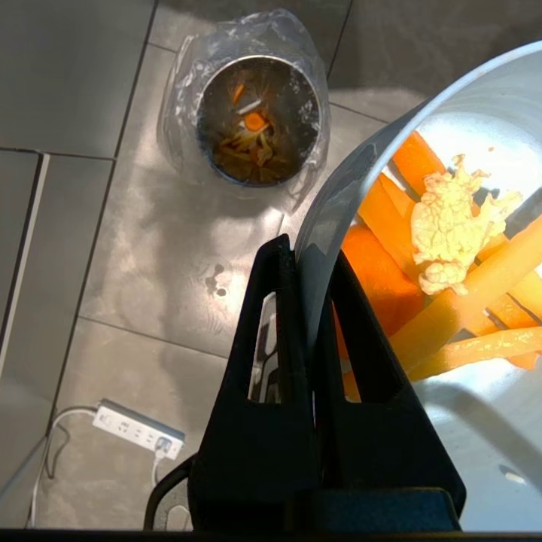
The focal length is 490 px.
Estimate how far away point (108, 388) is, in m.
1.120
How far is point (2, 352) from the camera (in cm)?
65.2
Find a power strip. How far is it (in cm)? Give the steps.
Location: (117, 420)
Edge pixels: (97, 411), (181, 448)
Size in the image = √((181 − 97)² + (448 − 411)²) = 92 px
Real size ≈ 20.8 cm
Distance from the camera = focal length × real size ÷ size in the image = 490 × 20.8 ÷ 92 = 110.8 cm
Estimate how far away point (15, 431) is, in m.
0.816
